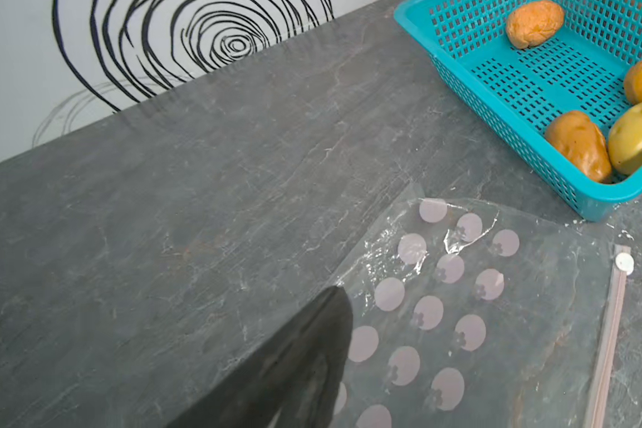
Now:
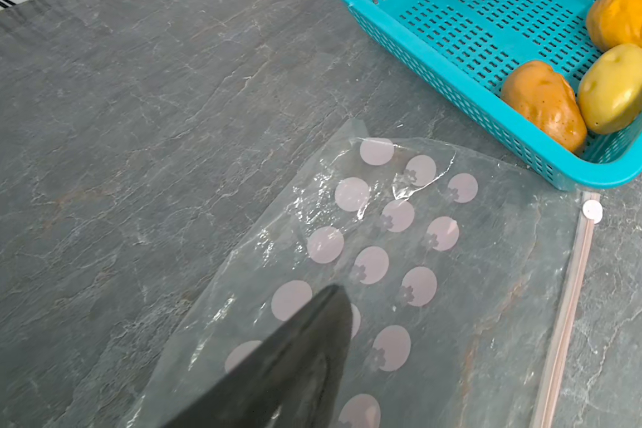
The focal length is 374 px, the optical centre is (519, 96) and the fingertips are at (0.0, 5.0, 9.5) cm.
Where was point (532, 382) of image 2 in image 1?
[575, 424]
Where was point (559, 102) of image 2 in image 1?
[588, 144]
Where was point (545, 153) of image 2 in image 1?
[573, 181]
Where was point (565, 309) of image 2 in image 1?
[603, 355]
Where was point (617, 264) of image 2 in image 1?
out of view
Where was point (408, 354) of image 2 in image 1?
[463, 395]
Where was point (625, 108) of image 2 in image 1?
out of view
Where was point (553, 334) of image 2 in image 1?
[593, 380]
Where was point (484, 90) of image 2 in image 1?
[531, 130]
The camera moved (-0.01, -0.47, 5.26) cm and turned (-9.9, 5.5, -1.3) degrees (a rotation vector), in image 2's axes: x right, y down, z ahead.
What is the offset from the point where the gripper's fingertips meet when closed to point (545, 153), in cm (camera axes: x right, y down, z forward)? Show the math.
Same point in image 1: (573, 181)
Lens distortion: small, but non-square pixels can throw off triangulation
Estimated depth ≈ 21.6 cm
Right of the camera ≈ 1.5 cm
Down from the camera ≈ 3.1 cm
From the fingertips = (right, down, depth) - fingertips = (1.5, 3.1, 21.6) - (0.0, 5.0, 9.5) = (1.5, -1.9, 12.1) cm
Between the fingers? no
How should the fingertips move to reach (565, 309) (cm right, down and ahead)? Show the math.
Same point in image 1: (603, 355)
Lens distortion: small
Corrected for the turn = (603, 355) rotated by (9.9, -5.5, 1.3) degrees = (555, 267)
Shift in y = 267 - 309 = -42 px
Pixels from centre = 267 - 96 = 171 px
Depth = (focal length × move down - pixels from centre × move ahead) / shift = (374 × (-0.47) - 171 × 5.26) / (-42) = (-175.78 - 899.46) / (-42) = -1075.24 / (-42) = 25.6 cm
Right of the camera ≈ 3.2 cm
Down from the camera ≈ 13.6 cm
From the fingertips = (right, down, depth) - fingertips = (3.2, 13.6, 25.6) - (0.0, 5.0, 9.5) = (3.2, 8.6, 16.1) cm
Between the fingers? no
